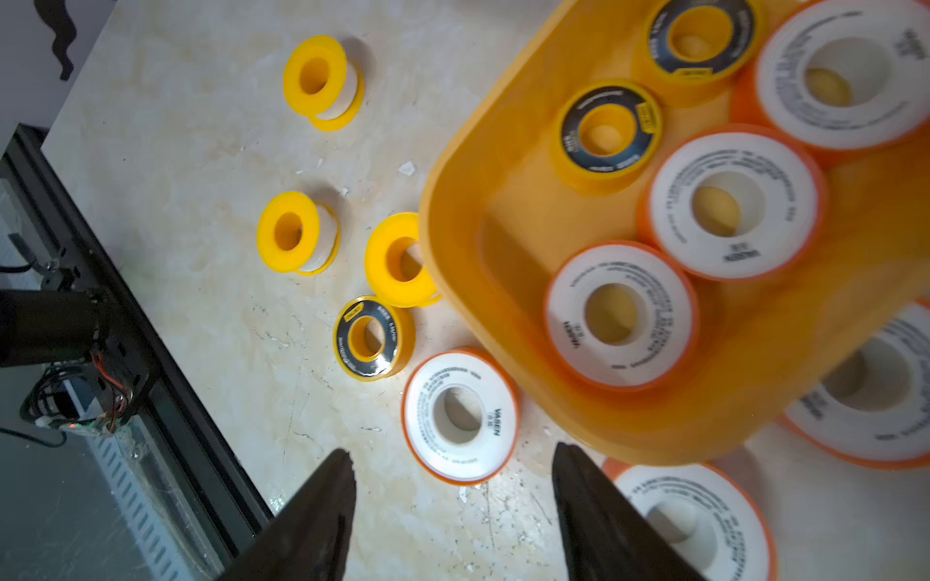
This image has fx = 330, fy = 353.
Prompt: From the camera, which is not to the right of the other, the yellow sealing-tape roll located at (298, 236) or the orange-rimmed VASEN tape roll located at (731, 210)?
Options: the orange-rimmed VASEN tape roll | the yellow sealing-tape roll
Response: the yellow sealing-tape roll

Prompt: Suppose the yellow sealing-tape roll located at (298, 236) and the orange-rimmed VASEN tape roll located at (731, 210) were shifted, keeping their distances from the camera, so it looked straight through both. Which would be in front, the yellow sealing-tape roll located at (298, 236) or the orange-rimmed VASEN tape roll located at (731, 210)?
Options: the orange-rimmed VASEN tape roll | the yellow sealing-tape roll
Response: the orange-rimmed VASEN tape roll

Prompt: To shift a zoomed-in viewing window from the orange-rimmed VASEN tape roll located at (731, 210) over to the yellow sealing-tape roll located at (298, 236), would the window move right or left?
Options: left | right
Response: left

